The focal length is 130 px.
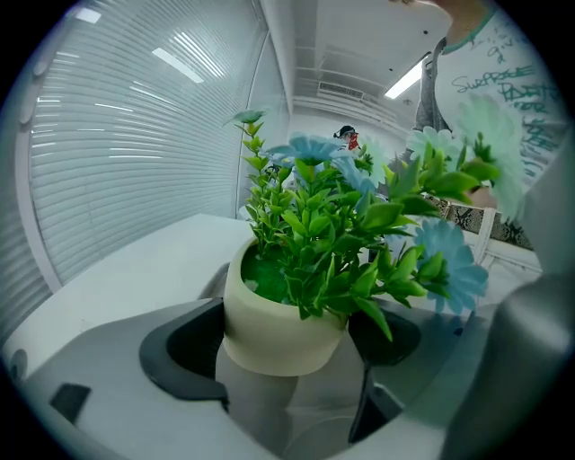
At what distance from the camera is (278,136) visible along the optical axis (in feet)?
6.607

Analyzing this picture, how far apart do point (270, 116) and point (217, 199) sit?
4.381 feet

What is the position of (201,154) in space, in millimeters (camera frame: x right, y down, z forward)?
(-439, -387, 569)

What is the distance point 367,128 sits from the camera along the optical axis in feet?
8.469

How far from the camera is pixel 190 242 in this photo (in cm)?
32.5

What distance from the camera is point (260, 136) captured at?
1.252 meters

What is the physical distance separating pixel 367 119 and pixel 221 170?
353.9cm

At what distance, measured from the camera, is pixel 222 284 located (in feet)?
0.678

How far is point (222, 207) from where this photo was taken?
89.0 centimetres

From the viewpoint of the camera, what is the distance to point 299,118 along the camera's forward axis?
267.6 centimetres

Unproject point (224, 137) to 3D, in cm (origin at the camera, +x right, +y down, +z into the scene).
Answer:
(-39.4, -57.6, 69.6)

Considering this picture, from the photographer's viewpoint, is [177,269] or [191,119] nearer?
[177,269]

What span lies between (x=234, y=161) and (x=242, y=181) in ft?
0.643

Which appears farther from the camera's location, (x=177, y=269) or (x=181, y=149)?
(x=181, y=149)

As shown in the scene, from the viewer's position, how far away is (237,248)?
1.117 ft

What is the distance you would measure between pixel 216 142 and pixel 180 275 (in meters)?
0.764

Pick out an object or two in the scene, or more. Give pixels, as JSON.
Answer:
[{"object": "potted flower", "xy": [278, 324]}]

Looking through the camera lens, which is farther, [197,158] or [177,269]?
[197,158]
